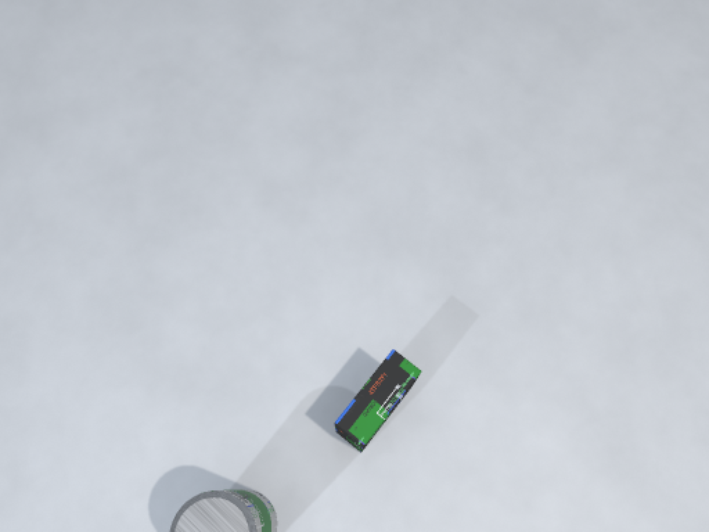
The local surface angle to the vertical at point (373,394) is 90°.
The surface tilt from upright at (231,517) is 90°.
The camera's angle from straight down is 18°.
